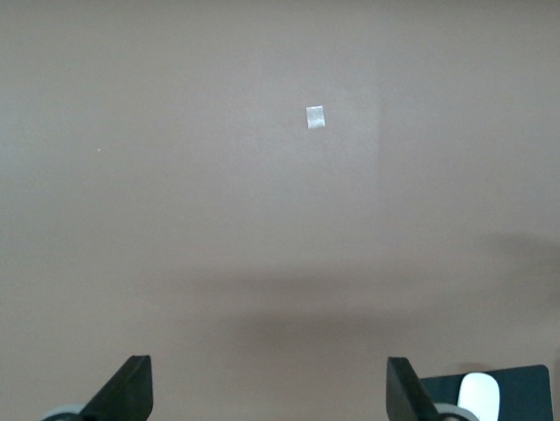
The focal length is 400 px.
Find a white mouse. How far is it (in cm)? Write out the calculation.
Location: (480, 388)
Endpoints: (459, 399), (499, 406)
Size in the image = sqrt((499 - 459)^2 + (406 - 399)^2) = 41 px
Actual size: about 6.0 cm
Depth = focal length * actual size / size in the image = 400 * 6.0 / 41 = 58.5 cm
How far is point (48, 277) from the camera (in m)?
0.616
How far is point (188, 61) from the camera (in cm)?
57.4
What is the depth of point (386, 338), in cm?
60.3
